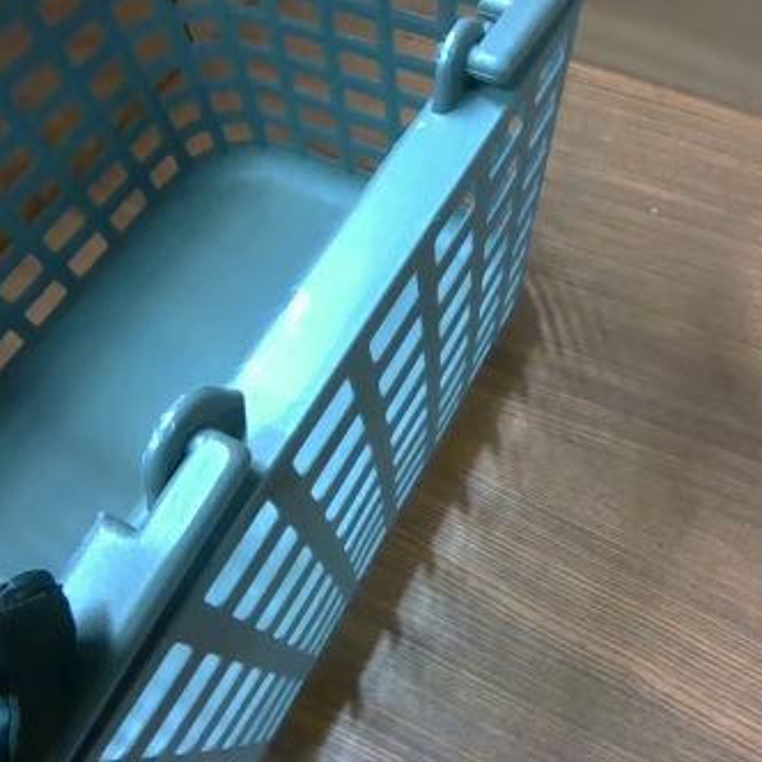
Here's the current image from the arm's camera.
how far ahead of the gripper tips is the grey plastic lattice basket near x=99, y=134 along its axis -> 0.350 m
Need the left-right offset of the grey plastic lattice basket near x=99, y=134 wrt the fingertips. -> left by 0.200 m
